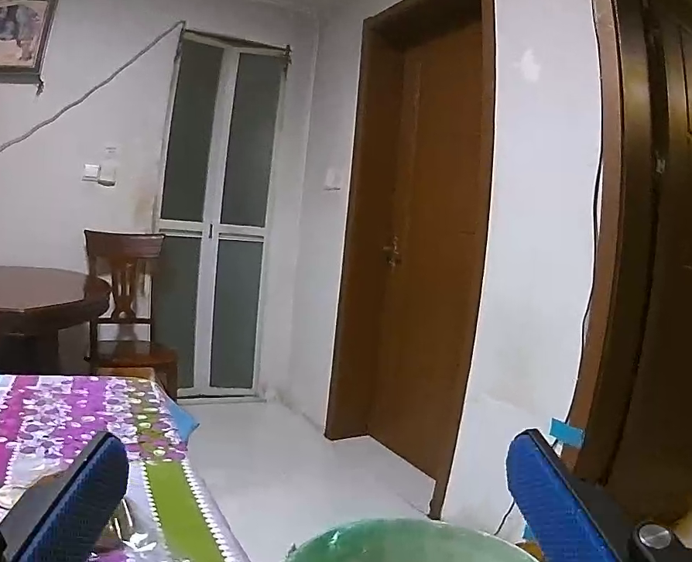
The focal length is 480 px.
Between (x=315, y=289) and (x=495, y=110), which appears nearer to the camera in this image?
(x=495, y=110)

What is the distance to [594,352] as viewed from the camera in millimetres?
1169

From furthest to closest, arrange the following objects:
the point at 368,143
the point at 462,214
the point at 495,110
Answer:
the point at 368,143, the point at 462,214, the point at 495,110

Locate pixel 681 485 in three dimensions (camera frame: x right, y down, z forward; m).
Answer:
(1.439, 0.840, 1.509)

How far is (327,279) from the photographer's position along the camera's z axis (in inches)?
97.25

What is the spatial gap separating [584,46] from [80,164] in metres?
2.301

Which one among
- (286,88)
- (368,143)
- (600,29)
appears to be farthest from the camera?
(286,88)

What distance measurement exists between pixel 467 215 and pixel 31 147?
2137mm

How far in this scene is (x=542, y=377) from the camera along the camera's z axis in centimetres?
131.3

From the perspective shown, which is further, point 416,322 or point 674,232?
point 416,322

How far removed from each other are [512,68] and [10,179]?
2.329 metres

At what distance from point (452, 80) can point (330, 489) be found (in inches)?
72.50

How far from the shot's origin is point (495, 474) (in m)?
1.427

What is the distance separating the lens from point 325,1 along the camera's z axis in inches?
103.23

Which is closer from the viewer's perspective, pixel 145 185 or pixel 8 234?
pixel 8 234

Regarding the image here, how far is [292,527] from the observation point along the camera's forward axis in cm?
152.8

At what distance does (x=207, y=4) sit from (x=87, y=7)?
0.710 meters

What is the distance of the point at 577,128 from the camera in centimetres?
123.4

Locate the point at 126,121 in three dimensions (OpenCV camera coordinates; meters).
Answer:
(-1.151, -0.861, 2.242)

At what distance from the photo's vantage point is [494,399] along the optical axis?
1.472 m

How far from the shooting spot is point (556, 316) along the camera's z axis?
1.293 m

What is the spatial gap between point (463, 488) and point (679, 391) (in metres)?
0.876

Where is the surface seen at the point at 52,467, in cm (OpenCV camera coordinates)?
(-31.4, 19.9, 41.4)
